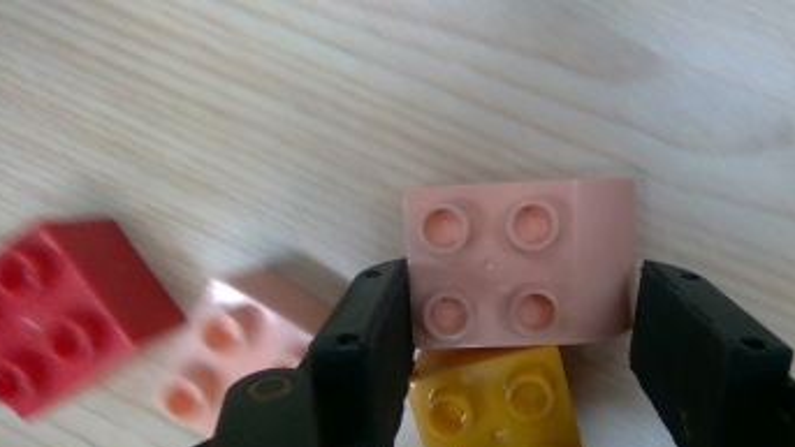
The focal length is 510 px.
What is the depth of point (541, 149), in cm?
11.1
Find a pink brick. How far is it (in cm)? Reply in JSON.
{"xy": [518, 246], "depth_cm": 8.4}
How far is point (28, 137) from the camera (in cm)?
11.6
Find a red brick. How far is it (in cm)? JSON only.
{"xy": [66, 309], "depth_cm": 10.2}
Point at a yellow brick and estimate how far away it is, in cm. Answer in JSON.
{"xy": [501, 443], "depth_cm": 8.7}
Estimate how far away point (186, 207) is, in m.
0.117
